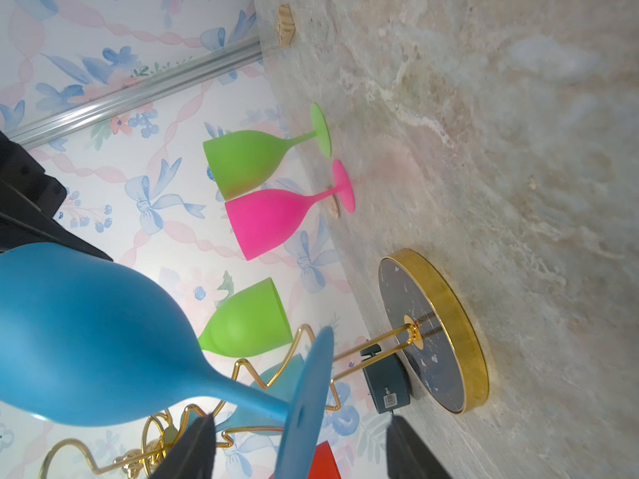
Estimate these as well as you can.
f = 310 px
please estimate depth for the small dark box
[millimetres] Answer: 473mm
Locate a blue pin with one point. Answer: not in view
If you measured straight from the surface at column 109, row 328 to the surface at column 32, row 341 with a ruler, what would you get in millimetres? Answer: 28mm
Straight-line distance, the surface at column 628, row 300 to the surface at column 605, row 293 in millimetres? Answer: 8mm
